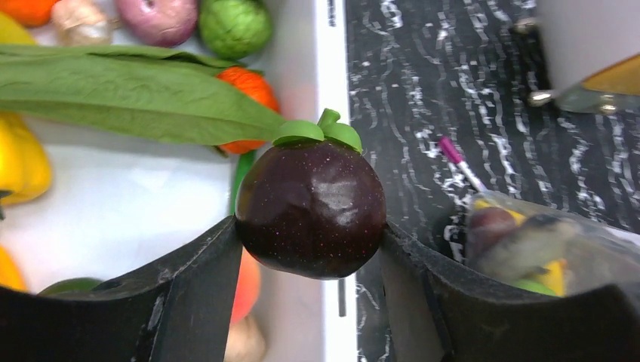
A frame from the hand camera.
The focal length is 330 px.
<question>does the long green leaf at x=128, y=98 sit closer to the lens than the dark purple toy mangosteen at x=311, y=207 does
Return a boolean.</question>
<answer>False</answer>
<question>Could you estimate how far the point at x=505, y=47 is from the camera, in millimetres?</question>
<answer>About 522 millimetres from the camera.</answer>
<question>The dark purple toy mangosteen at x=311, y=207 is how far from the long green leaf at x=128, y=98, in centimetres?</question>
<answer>Roughly 21.8 centimetres in a straight line.</answer>
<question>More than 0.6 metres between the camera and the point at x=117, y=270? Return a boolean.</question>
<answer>False</answer>
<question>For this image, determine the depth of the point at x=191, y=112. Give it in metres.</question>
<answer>Close to 0.278 metres.</answer>
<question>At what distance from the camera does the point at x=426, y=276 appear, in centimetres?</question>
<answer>Roughly 8.3 centimetres.</answer>
